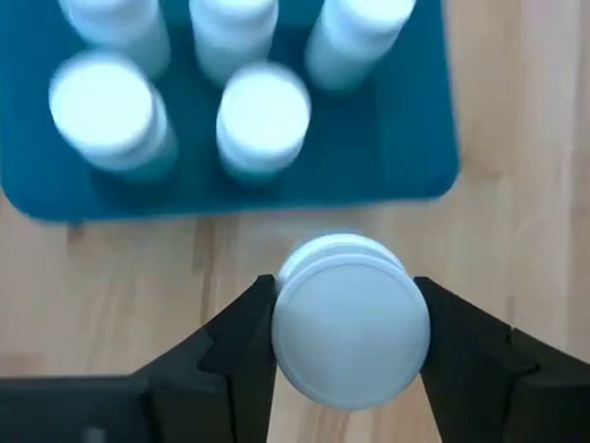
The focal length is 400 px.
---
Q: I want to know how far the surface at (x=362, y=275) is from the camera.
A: 0.088 m
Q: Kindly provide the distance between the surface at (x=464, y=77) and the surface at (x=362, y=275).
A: 0.231 m
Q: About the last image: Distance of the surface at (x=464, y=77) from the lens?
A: 0.265 m
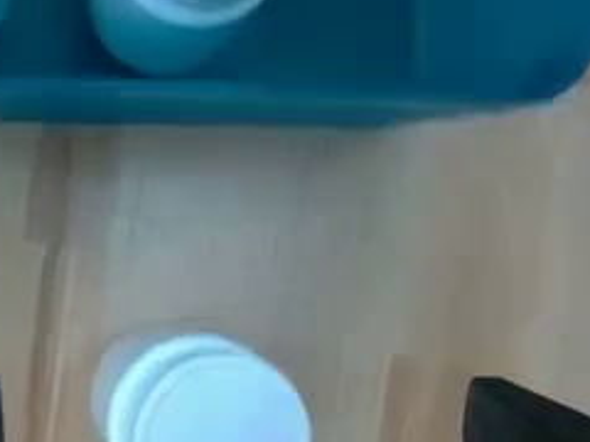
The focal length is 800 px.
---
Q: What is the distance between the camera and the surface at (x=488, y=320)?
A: 0.270 m
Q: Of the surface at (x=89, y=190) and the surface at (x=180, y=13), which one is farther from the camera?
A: the surface at (x=89, y=190)
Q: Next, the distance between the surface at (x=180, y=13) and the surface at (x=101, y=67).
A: 0.060 m
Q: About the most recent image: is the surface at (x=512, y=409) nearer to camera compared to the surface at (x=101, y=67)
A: yes
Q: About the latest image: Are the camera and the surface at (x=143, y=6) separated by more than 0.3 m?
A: no
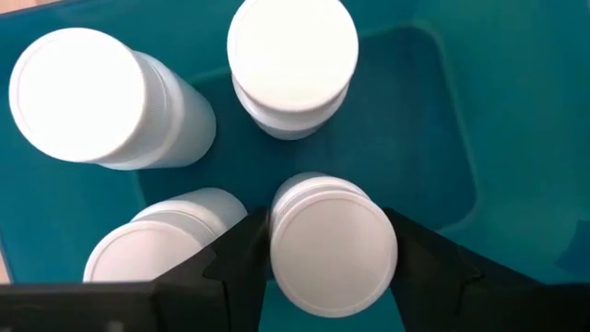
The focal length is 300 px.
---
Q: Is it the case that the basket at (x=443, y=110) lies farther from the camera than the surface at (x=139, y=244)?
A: yes
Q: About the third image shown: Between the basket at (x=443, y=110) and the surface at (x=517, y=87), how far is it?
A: 0.042 m
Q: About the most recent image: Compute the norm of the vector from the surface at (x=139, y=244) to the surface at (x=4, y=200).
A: 0.122 m
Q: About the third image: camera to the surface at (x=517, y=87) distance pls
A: 0.154 m
